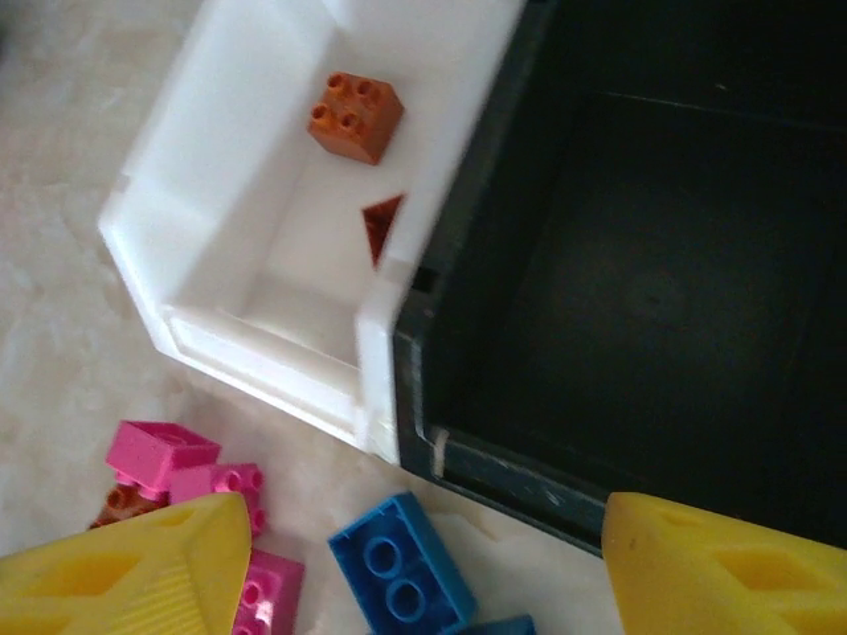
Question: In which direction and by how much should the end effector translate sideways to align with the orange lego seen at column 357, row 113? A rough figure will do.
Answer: Left: 3 centimeters.

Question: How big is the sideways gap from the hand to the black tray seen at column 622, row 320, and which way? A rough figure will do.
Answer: Right: 7 centimeters.

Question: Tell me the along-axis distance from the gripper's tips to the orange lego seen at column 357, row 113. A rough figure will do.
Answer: Roughly 17 centimeters.

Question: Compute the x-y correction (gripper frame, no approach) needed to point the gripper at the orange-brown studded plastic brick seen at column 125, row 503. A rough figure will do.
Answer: Left: 13 centimeters, down: 9 centimeters.

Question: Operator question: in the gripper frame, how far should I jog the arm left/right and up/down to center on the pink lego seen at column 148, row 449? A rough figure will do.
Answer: Left: 11 centimeters, down: 7 centimeters.

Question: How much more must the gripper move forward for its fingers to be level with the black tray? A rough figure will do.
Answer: Roughly 11 centimeters.

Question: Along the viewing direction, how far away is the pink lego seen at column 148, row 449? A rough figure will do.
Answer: Roughly 21 centimeters.

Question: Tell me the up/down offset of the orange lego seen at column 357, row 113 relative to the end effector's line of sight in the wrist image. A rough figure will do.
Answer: Up: 6 centimeters.

